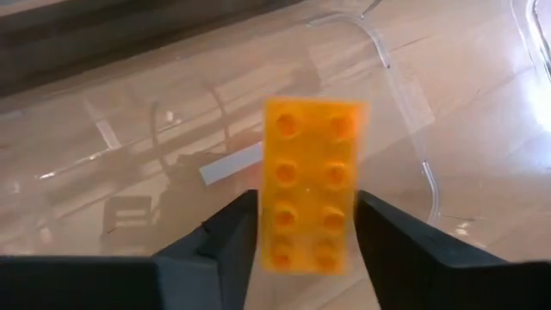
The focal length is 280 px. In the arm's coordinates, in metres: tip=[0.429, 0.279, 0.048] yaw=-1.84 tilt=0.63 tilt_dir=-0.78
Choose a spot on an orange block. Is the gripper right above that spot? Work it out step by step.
Orange block: at (310, 184)
Going straight down, the gripper lands at: (303, 206)
Gap right in the image ≈ -0.005 m (measured in the arm's xy plane; from this camera angle, the point appears right of the landing spot)
Gap up in the image ≈ 0.007 m
Image right, in the arm's axes = (cos(yaw), sin(yaw)) = (cos(-1.84), sin(-1.84)) = (-0.266, -0.964)
Image up, in the arm's axes = (-sin(yaw), cos(yaw)) = (0.964, -0.266)
Move = gap right * image right + gap up * image up = -0.005 * (-0.266, -0.964) + 0.007 * (0.964, -0.266) = (0.008, 0.003) m
Goal = tip + move = (0.429, 0.279) + (0.008, 0.003) = (0.437, 0.282) m
Distance to move = sqrt(0.008^2 + 0.003^2) = 0.009 m
Lined up (within 0.02 m)? 0.009 < 0.02, so yes
